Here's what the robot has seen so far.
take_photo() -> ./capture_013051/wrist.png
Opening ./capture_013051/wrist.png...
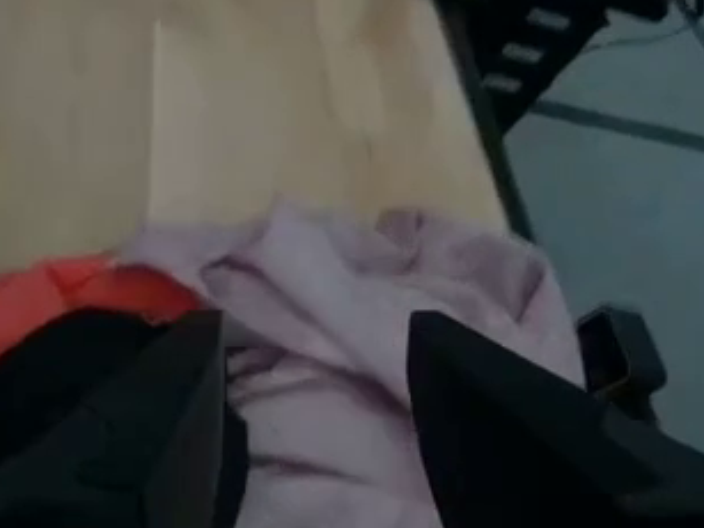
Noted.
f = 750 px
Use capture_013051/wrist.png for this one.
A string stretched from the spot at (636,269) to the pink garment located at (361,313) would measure 1658 millimeters.
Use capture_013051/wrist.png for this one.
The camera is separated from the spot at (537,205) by 1836 millimeters.
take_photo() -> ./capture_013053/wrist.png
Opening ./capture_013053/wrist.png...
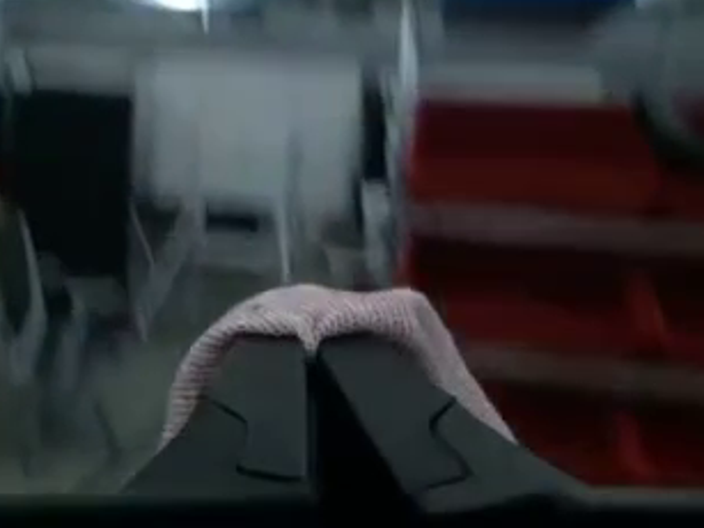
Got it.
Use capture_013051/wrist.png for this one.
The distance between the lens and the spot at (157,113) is 445 millimeters.
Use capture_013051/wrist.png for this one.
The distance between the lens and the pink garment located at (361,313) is 331 millimeters.
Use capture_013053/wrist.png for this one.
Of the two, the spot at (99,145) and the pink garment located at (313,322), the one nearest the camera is the pink garment located at (313,322).
